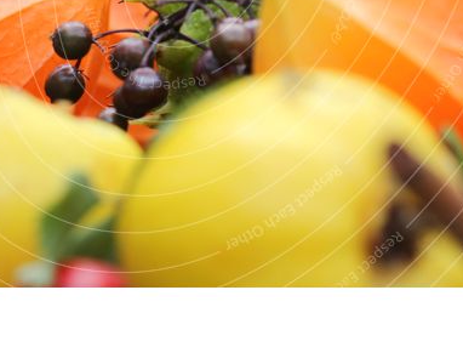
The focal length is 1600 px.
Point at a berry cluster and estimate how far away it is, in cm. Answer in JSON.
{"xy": [146, 50], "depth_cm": 23.4}
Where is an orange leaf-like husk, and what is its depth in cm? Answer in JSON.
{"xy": [434, 64], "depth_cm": 21.3}
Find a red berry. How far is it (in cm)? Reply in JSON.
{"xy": [89, 274], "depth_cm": 20.7}
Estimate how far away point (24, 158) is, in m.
0.208
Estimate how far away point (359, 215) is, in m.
0.197
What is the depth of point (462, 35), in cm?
21.7
